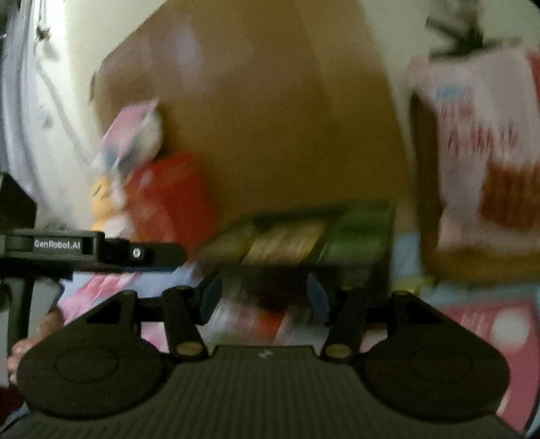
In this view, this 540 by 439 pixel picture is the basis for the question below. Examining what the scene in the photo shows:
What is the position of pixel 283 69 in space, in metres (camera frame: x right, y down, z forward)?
(0.028, -0.209, 0.305)

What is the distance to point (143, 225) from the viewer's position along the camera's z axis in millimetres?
429

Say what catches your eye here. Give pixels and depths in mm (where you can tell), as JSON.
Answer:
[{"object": "red bag", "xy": [169, 196], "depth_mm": 382}, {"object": "pink-white bag", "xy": [486, 152]}, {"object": "red-pink packet", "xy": [489, 324]}, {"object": "green box", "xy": [304, 236]}]

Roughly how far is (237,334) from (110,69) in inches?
24.99

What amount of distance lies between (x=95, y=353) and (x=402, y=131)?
0.34 meters

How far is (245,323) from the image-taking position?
0.21 meters

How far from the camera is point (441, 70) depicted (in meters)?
0.18

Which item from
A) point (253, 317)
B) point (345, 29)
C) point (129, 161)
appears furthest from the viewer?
point (129, 161)

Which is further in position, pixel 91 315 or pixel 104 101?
pixel 104 101

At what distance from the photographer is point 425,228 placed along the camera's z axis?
0.877 feet

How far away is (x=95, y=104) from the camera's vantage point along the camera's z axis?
54.3 centimetres

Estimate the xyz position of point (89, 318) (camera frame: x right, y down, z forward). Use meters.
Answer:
(-0.056, 0.031, 0.063)

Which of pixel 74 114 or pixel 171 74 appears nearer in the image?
pixel 171 74

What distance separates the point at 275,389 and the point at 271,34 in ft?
1.26

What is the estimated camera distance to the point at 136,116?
0.40m

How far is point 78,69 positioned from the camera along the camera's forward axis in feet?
1.72

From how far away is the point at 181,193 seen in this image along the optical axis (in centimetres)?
39.9

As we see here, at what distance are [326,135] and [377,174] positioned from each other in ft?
0.28
